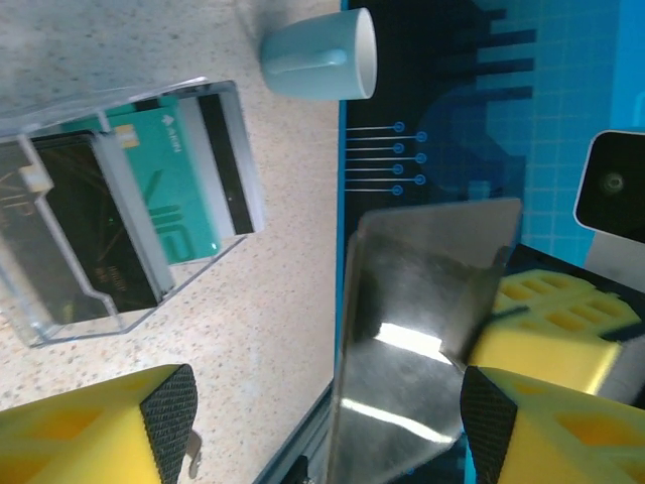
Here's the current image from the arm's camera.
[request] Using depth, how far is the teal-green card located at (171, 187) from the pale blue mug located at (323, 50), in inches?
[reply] 8.8in
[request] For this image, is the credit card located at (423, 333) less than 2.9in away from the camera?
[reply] Nope
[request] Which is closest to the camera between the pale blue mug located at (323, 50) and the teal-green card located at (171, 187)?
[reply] The teal-green card
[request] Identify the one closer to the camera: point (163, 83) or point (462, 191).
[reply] Point (163, 83)
